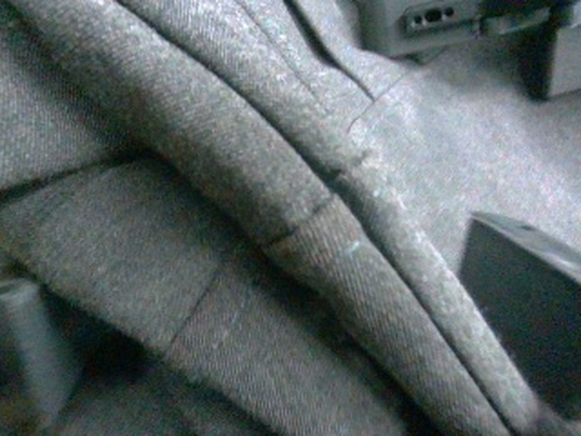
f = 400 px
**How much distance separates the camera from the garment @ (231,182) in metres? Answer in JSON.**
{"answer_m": 0.06}

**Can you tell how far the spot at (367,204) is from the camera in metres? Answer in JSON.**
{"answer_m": 0.07}

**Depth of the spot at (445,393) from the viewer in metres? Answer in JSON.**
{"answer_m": 0.06}

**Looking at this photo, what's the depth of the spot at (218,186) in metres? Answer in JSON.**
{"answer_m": 0.06}

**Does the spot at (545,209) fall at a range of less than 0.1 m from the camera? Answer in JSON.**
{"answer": false}

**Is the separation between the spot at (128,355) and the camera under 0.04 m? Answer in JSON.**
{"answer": false}

